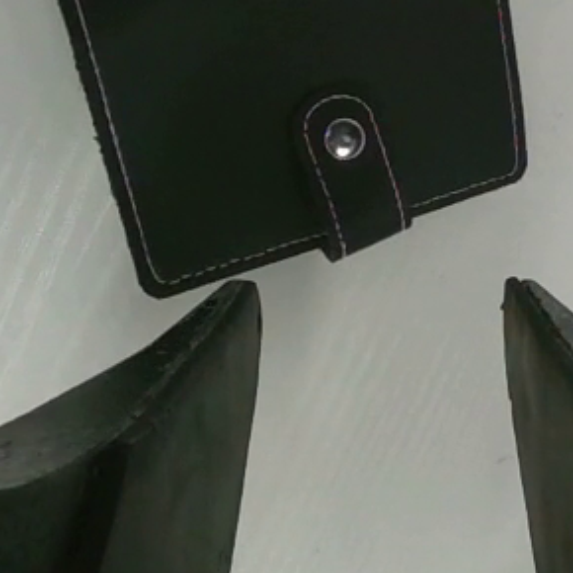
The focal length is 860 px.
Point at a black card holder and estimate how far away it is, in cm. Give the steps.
Pixel: (295, 38)
Endpoints: (97, 131), (512, 43)
Apparent span = √((512 − 97)² + (131 − 43)²) = 424 px
Actual span ≈ 10.3 cm
Distance from the camera = focal length × actual span ÷ apparent span = 860 × 10.3 ÷ 424 = 20.9 cm
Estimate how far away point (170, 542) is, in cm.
8.8
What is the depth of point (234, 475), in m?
0.12
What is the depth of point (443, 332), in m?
0.23
